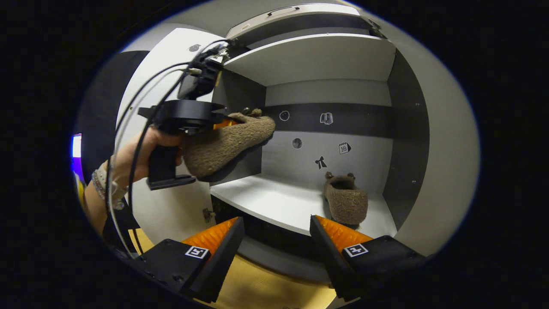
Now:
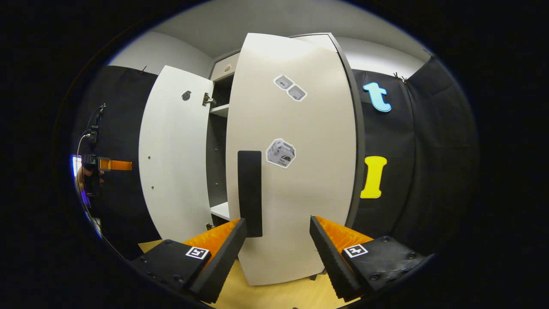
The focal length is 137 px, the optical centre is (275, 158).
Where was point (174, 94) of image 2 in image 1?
[179, 45]
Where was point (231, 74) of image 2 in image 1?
[250, 29]
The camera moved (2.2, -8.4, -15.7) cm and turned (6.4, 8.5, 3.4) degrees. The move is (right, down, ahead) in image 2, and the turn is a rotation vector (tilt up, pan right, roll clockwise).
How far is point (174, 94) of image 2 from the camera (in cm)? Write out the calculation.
Match in image 1: (179, 45)
Lens distortion: too large to triangulate
Depth ~ 32.1 cm
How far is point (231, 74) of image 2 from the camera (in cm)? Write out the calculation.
Match in image 1: (250, 29)
Lens distortion: too large to triangulate
Depth ~ 45.6 cm
